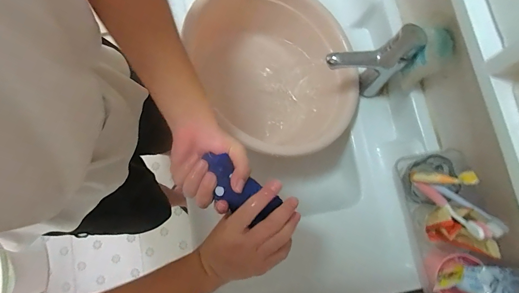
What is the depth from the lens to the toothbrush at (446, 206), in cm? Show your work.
Edges: (414, 182), (487, 237)
True span across the line of sight ≈ 13.3 cm
Span in the image = sqrt((487 - 414)^2 + (237 - 182)^2) = 91 px
Focal length ≈ 310 px
Depth = focal length * true span / span in the image = 310 * 13.3 / 91 = 45.3 cm
